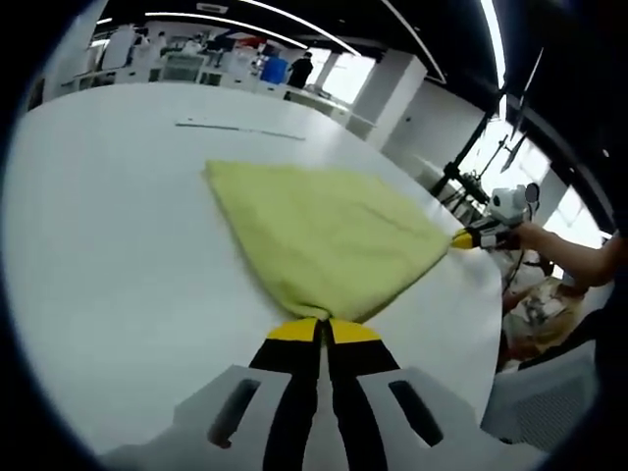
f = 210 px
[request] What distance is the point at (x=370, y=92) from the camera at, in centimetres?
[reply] ~363.0 cm
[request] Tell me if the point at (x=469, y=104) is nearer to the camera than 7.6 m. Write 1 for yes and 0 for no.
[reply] 1
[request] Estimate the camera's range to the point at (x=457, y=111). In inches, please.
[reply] ~133.2 in
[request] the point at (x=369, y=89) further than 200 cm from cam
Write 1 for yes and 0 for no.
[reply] 1
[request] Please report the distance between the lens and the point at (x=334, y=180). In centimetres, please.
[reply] ~32.4 cm
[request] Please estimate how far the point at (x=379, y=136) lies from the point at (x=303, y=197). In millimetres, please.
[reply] ~4468 mm
